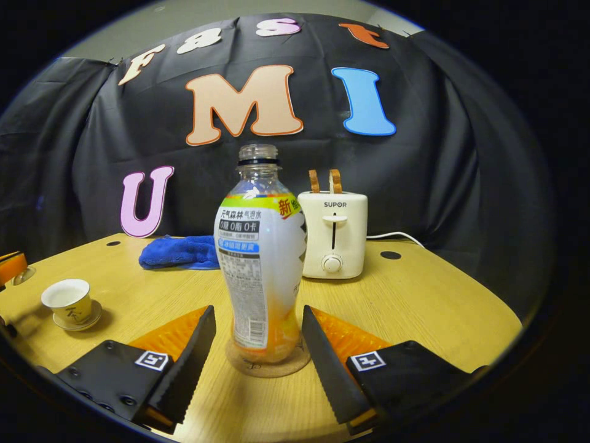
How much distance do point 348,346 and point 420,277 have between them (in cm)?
34.9

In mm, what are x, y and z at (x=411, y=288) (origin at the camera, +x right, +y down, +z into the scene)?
(223, 136, 305)

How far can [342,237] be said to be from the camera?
33.3 cm

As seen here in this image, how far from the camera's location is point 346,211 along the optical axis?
325 mm

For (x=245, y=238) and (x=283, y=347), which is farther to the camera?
(x=283, y=347)

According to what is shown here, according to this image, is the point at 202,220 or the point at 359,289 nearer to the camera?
the point at 359,289

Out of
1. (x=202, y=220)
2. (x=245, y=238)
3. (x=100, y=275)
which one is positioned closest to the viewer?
(x=245, y=238)

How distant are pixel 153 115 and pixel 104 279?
81.5 cm

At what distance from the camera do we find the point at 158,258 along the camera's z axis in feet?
1.164

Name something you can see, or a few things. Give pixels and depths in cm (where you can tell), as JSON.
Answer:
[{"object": "cup", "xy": [68, 301]}, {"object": "white toaster", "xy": [332, 232], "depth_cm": 33.2}, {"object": "water bottle", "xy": [261, 258]}, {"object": "blue cloth", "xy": [180, 252], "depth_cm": 38.7}, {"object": "coaster", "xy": [268, 369], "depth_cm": 13.8}]

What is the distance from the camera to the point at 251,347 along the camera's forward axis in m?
0.130

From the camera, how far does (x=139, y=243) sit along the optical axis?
0.550m

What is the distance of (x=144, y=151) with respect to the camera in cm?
65.9

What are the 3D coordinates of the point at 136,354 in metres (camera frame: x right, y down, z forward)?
(-0.069, 0.070, 0.048)

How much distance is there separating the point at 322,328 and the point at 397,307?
0.691ft

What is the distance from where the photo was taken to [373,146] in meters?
0.683

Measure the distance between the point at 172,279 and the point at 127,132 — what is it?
0.913 meters

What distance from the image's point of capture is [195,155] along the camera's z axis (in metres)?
0.670
